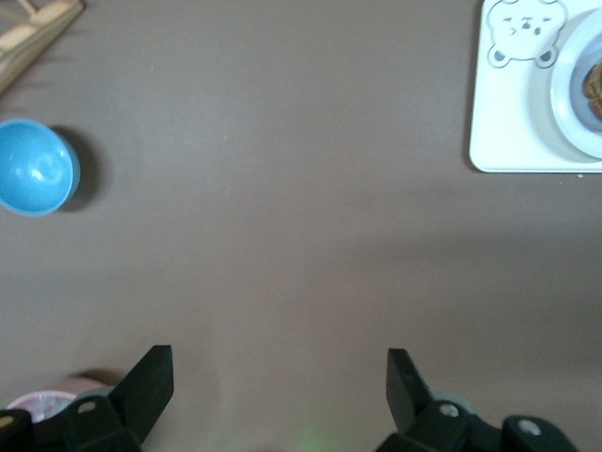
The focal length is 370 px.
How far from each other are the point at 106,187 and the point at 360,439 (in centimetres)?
62.4

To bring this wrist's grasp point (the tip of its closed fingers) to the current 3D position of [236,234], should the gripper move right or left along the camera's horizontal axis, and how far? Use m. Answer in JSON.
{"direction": "left", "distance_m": 0.099}

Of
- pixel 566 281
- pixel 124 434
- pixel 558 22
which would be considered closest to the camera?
pixel 124 434

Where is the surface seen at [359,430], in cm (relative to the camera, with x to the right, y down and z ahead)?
(10.2, 36.8, 66.4)

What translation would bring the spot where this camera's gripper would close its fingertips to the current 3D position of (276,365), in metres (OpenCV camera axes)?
(-0.039, 0.176, 0.475)

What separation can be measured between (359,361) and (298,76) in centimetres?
48.1

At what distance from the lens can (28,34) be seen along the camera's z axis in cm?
51.1

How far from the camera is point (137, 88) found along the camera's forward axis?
552 millimetres

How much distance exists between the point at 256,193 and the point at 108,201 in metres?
0.239

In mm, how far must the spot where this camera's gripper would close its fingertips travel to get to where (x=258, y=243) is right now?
440

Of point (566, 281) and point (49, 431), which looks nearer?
point (49, 431)

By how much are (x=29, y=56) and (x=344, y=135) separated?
1.582ft

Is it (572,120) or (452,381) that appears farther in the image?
(452,381)

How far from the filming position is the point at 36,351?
2.084 feet

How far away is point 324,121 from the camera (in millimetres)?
562

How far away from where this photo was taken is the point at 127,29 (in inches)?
21.11

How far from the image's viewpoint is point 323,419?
660 mm

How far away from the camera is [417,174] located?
57.6cm

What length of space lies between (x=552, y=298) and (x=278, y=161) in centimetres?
50.9

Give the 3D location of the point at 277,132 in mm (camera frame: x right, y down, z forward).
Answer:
(-42, -151, 564)

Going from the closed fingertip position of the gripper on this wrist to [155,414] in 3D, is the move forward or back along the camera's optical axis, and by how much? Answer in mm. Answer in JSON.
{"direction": "back", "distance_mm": 32}

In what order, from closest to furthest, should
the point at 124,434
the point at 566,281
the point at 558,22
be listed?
the point at 124,434, the point at 558,22, the point at 566,281

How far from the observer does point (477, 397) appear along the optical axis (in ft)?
2.122

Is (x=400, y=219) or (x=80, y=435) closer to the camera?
(x=80, y=435)

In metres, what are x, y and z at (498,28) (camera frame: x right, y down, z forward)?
(0.287, -0.297, 0.534)

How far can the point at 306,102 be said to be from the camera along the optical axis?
55.6 cm

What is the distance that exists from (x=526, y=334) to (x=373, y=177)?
0.379 meters
